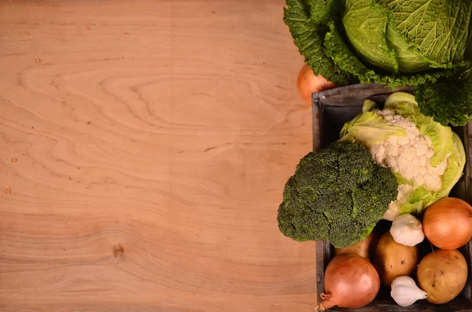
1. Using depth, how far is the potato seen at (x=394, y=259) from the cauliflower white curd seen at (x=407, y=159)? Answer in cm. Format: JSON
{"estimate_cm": 14.7}
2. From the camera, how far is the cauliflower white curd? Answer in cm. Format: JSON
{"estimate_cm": 107.2}
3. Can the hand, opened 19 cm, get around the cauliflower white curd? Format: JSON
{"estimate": true}
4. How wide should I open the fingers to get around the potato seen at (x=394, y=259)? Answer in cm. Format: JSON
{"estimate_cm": 6.5}
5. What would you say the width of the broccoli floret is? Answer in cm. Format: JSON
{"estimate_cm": 17.5}
